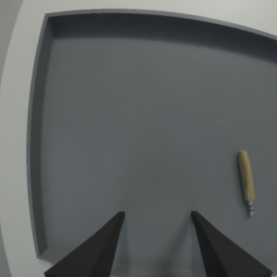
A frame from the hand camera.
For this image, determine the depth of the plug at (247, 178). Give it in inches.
4.7

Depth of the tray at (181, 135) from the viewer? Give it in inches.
5.1

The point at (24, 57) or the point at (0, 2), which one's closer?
point at (24, 57)

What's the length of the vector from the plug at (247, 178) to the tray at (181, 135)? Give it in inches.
2.1

